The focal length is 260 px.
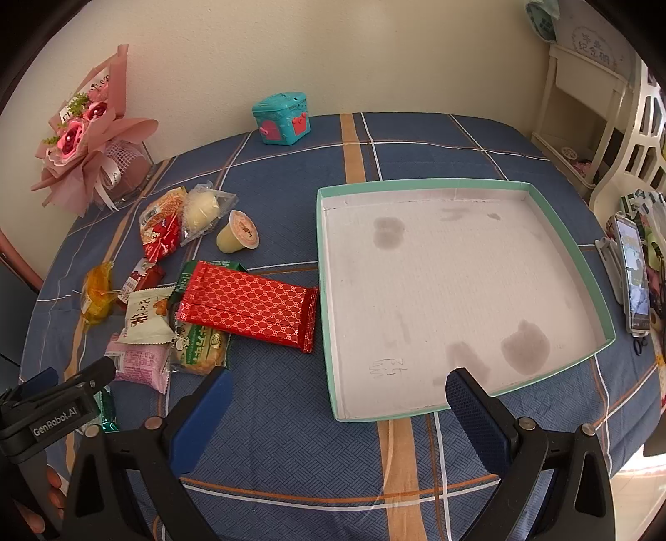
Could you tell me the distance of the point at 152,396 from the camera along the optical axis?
18.8cm

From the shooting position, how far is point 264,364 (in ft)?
0.658

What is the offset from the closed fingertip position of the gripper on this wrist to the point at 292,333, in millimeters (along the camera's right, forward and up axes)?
(-37, 71, 5)

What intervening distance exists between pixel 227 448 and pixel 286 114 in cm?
44.2

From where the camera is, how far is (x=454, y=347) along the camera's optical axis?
18.9 centimetres

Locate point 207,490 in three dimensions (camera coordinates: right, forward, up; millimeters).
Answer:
(-106, 143, -161)

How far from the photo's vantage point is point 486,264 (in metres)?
0.223

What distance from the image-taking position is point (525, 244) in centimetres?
23.1

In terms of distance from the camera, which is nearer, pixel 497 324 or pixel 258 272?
pixel 497 324

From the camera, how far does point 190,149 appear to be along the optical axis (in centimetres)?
45.6

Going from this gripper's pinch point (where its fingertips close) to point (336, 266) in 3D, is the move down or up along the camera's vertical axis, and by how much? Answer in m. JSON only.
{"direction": "up", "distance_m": 0.061}

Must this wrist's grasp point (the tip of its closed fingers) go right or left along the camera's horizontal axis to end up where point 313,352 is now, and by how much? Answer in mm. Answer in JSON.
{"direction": "left", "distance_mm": 20}

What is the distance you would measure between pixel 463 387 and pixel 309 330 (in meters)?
0.141

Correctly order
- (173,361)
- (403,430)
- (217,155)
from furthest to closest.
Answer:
(217,155) → (173,361) → (403,430)

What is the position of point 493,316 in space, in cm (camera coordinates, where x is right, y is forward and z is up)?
(13.8, 19.7, -2.0)

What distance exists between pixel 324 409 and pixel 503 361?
0.151 meters

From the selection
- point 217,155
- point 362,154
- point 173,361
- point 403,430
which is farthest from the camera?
point 217,155

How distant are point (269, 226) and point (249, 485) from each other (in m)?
0.260

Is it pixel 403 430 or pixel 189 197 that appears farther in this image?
pixel 189 197

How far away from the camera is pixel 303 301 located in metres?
0.214

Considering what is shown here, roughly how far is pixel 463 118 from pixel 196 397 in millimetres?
628

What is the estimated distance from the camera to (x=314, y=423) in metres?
0.172

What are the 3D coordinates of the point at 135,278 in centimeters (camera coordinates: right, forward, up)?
(-24.4, 24.0, 1.8)

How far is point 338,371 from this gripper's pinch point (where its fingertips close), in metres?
0.064

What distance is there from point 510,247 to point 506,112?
1.513 feet

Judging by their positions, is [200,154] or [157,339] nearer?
[157,339]

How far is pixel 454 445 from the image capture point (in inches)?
5.93
